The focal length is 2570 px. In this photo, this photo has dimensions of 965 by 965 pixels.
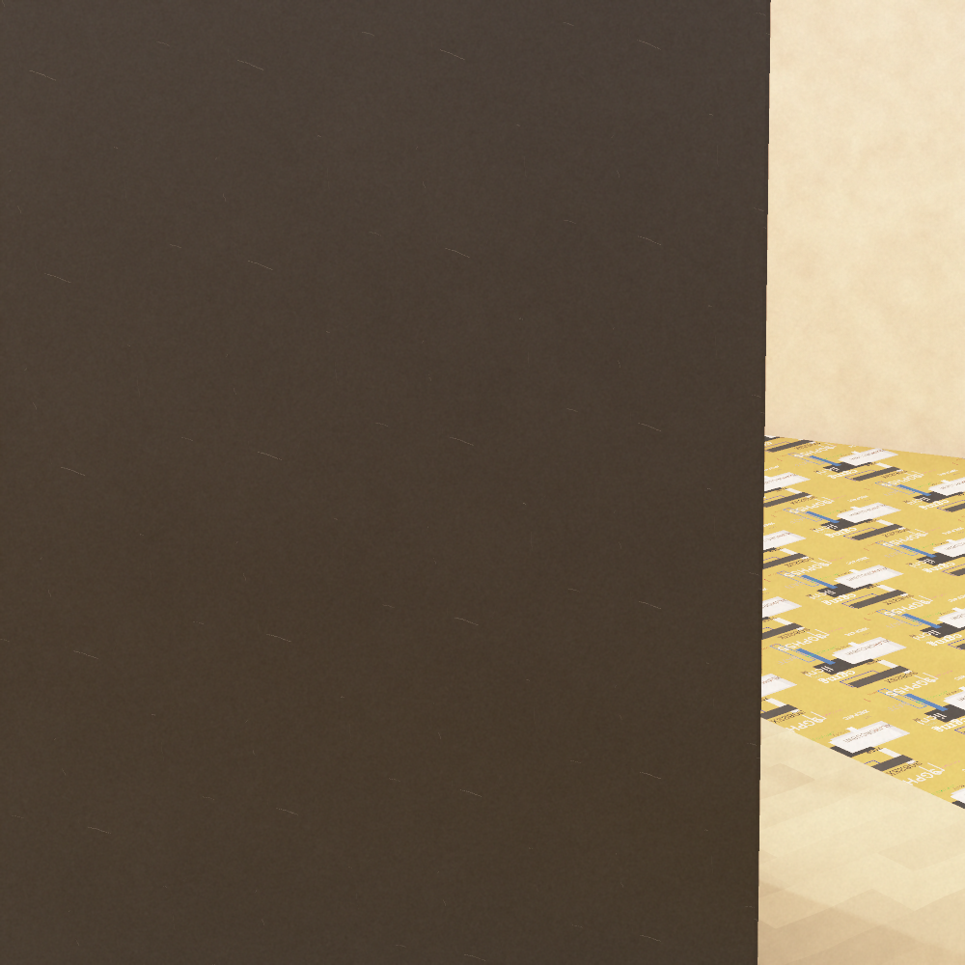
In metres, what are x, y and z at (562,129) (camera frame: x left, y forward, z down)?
(-0.031, 1.007, -0.138)

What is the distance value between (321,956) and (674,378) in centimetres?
29.0

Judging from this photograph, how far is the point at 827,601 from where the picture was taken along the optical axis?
3475 mm

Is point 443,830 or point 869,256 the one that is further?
point 869,256

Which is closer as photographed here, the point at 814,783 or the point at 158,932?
the point at 158,932

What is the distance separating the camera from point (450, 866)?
1.096 metres

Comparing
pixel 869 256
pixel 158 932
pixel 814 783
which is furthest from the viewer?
pixel 869 256

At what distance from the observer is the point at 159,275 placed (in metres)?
0.995

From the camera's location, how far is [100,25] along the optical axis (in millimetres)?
961

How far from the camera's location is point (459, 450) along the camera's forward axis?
1.039 metres

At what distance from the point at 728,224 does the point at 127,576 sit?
0.915ft

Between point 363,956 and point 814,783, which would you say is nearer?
point 363,956

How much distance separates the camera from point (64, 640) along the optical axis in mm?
1033

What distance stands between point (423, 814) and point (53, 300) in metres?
0.270

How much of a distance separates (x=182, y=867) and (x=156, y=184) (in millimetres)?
288

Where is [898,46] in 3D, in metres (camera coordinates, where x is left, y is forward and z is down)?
(-0.634, 3.912, -0.663)

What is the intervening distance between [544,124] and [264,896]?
1.129 ft

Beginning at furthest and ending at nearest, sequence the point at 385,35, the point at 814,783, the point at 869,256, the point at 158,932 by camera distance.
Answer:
the point at 869,256 → the point at 814,783 → the point at 158,932 → the point at 385,35

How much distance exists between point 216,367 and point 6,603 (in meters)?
0.127

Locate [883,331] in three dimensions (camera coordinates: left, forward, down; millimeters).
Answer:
(-633, 4057, -238)

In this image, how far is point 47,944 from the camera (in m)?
1.072

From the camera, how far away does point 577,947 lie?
1119 mm

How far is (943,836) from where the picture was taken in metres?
1.344
